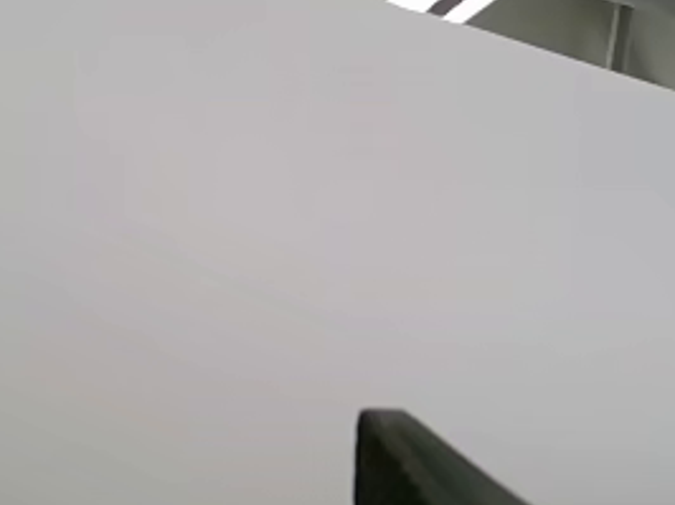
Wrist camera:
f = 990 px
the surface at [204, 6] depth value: 32.8 cm
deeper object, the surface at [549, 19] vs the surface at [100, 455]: the surface at [549, 19]
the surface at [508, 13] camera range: 334.6 cm
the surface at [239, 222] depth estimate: 31.8 cm
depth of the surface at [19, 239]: 29.2 cm
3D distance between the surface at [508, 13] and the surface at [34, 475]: 325.1 cm
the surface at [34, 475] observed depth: 28.0 cm
